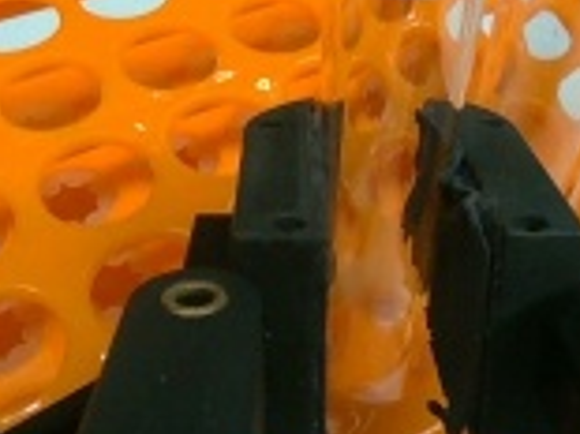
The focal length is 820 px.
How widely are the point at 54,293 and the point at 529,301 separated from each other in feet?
0.23

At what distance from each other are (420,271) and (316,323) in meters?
0.01

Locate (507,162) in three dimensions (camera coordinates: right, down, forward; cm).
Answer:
(2.2, -0.6, 8.1)

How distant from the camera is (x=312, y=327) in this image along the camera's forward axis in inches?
3.07

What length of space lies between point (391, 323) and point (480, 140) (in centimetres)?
2.2

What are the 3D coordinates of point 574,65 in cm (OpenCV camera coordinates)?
(2.9, -1.6, 8.1)

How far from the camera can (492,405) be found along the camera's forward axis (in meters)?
0.08

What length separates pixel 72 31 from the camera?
152 millimetres

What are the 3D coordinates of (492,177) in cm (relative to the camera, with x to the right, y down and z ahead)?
(1.9, -0.4, 7.8)

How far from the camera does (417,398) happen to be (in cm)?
9.5

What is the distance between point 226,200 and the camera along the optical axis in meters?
0.13

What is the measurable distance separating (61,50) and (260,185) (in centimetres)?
8.5

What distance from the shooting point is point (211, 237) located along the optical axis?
0.280 ft

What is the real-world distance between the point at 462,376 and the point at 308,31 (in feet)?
0.31

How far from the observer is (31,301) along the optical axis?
0.12 metres

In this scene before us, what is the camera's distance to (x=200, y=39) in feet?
0.50

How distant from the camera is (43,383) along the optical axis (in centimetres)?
10.0

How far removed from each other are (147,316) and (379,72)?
0.090 feet
